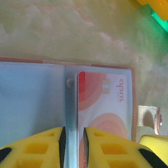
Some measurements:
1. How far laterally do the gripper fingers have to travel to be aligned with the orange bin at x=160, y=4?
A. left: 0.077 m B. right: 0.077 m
B.
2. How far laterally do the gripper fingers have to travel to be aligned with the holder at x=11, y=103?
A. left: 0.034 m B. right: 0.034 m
A.
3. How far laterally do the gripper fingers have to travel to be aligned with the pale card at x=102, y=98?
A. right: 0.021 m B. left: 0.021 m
A.
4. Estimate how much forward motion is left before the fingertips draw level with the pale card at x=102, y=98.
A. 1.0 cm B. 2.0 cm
B.
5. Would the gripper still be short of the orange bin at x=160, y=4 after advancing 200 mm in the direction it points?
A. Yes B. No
B.
